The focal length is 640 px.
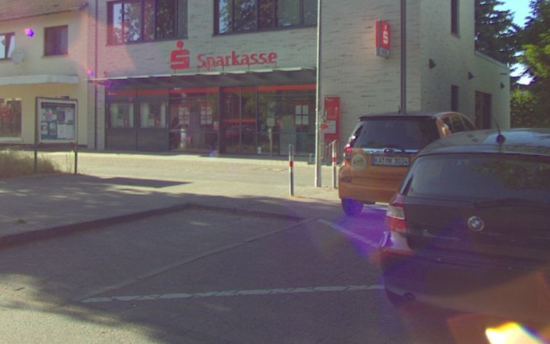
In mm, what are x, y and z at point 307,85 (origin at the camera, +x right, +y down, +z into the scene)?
(1049, -2845, 21976)

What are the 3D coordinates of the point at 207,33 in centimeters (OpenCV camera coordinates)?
(-250, -500, 2355)

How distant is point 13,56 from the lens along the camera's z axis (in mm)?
27673

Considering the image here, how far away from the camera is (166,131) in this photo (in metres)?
24.6

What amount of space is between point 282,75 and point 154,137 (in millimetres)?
6085

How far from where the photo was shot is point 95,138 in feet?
86.0

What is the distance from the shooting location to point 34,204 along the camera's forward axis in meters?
11.3

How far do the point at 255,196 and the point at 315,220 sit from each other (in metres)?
2.88

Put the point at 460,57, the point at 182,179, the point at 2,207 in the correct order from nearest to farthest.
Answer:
the point at 2,207 < the point at 182,179 < the point at 460,57

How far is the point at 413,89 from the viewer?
809 inches

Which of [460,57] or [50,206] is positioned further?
[460,57]

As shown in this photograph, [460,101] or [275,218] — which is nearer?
[275,218]

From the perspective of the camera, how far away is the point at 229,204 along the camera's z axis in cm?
1138

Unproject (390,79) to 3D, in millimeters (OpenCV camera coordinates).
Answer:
(3494, -2821, 20754)

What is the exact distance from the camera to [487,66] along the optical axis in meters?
30.2

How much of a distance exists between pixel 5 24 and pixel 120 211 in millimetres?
21605

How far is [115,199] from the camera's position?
39.9ft

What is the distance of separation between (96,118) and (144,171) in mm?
8915

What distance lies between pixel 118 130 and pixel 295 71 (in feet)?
27.2

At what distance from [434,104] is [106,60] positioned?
1285cm

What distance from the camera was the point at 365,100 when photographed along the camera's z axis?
69.5ft

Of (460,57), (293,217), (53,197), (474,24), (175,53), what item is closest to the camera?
(293,217)

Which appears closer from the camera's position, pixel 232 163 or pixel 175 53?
pixel 232 163
